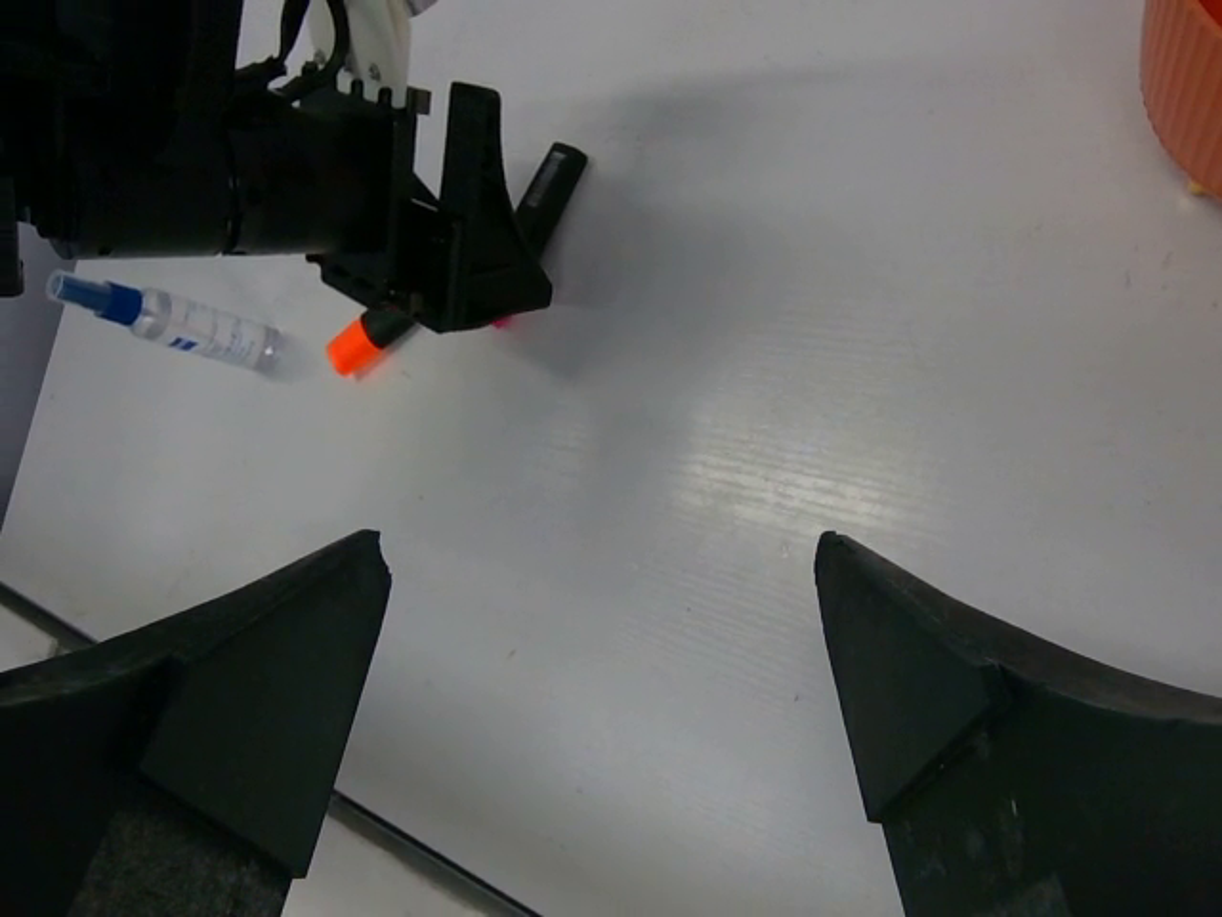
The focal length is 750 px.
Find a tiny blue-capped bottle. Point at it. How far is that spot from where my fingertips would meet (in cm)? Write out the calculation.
Where the fingertips would meet: pixel (598, 549), depth ≈ 14.9 cm
Tiny blue-capped bottle: pixel (168, 318), depth ≈ 43.7 cm
Forward = object depth - fingertip depth = 43.7 - 14.9 = 28.8 cm
Right of the fingertips ≈ -26.4 cm
Down from the fingertips ≈ -9.9 cm
Total distance = √(forward² + right² + down²) = √(28.8² + (-26.4)² + (-9.9)²) = 40.3 cm
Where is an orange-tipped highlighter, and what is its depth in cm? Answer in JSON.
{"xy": [361, 344], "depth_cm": 44.4}
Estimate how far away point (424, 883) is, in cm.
37.7
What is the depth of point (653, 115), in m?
0.39
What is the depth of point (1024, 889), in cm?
7.4
